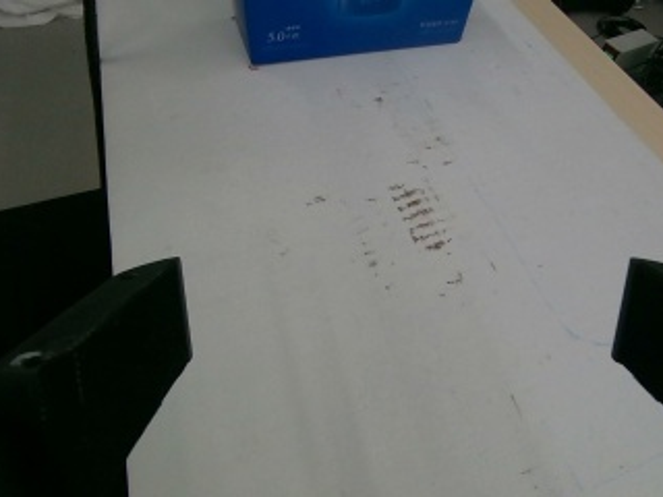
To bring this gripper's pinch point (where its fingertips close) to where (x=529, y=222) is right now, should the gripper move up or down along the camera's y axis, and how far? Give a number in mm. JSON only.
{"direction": "up", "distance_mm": 28}

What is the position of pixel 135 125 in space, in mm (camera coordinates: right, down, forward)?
(-178, -112, 420)

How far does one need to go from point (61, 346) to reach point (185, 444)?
0.789 feet

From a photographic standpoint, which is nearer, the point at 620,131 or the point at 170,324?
the point at 170,324

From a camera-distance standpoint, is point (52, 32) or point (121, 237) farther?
point (52, 32)

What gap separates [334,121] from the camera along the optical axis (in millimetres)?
434

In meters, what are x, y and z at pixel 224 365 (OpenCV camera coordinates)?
(-0.070, 0.077, 0.301)

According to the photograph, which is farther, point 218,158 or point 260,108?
point 260,108

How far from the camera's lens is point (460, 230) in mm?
367

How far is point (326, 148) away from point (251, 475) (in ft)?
0.893

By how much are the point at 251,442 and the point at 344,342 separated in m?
0.086

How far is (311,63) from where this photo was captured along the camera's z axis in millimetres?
482

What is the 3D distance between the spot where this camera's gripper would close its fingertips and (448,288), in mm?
238

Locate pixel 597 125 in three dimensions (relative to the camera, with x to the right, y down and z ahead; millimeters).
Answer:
(276, -128, 448)

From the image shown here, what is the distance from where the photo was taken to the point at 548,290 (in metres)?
0.338

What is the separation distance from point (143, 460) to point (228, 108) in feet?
1.011

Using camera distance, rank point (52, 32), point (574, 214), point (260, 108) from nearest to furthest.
point (574, 214), point (260, 108), point (52, 32)

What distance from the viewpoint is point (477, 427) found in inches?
11.07

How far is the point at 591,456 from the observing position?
0.892 feet

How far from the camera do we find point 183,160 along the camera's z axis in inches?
15.69

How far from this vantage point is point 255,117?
1.420 ft

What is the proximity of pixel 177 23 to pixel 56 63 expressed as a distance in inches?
49.07

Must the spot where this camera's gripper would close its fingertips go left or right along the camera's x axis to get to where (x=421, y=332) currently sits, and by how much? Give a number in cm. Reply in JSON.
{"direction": "right", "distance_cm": 4.8}

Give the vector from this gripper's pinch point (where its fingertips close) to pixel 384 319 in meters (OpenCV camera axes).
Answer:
(0.022, 0.045, 0.210)

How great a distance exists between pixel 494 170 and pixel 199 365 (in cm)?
29.8

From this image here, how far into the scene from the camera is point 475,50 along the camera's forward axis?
1.674ft

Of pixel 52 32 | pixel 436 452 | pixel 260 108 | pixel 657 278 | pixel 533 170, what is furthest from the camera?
pixel 52 32
